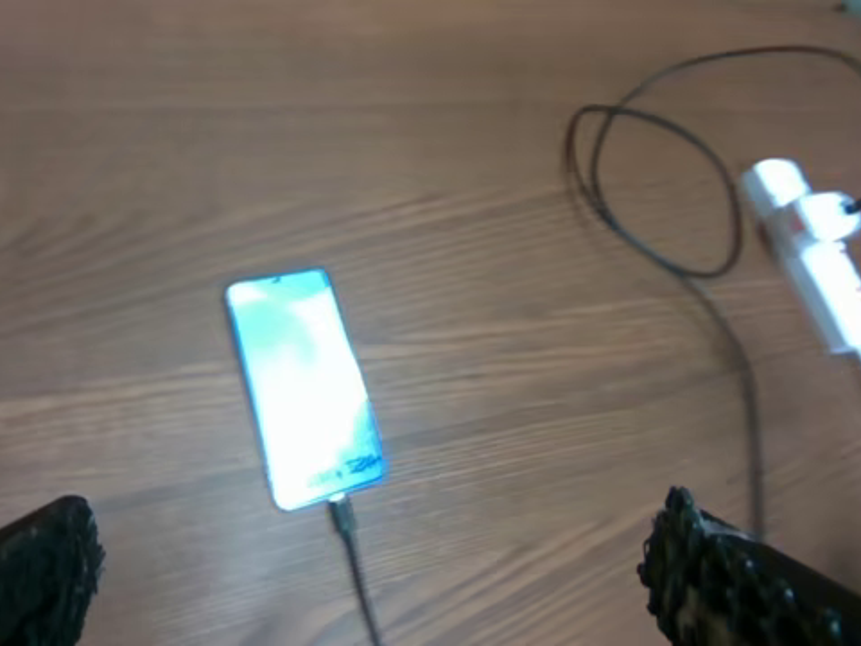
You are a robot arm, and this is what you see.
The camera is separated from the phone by 0.392 m.
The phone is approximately 0.077 m in width.
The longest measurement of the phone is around 0.159 m.
